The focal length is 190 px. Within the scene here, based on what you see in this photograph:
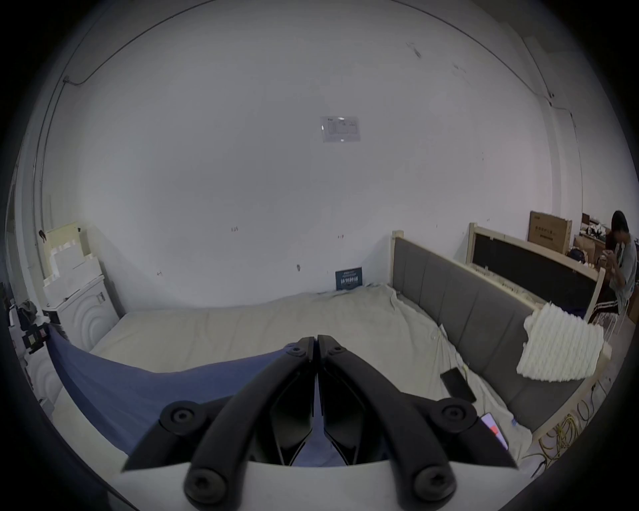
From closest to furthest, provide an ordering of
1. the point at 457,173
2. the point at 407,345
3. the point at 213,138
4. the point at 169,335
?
the point at 407,345 → the point at 169,335 → the point at 213,138 → the point at 457,173

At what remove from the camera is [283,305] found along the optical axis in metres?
1.05

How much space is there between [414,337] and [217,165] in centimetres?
129.3

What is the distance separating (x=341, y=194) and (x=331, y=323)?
70.3 cm

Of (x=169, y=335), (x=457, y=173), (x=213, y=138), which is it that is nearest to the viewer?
(x=169, y=335)

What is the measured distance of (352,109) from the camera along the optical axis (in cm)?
89.4

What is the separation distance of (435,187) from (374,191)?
497 mm

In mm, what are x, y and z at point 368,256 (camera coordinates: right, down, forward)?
(312, 6, 1186)

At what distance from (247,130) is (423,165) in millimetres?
1120

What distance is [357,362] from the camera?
2.96 inches

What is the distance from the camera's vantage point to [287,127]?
885 mm

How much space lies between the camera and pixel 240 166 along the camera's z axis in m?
0.91

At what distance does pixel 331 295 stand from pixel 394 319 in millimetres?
416

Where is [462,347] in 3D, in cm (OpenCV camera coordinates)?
(53.1, 34.2, 51.9)

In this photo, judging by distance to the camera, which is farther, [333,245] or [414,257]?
[333,245]

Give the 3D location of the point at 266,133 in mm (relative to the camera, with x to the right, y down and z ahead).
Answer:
(-296, -675, 877)

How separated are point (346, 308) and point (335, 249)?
36.7cm

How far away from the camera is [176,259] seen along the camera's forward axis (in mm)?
990

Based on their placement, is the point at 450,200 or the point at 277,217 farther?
the point at 450,200

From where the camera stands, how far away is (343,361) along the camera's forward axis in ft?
0.25

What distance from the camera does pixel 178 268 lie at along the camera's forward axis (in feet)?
3.30

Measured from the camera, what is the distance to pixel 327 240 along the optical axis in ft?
3.65

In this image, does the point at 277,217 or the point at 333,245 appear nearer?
the point at 277,217
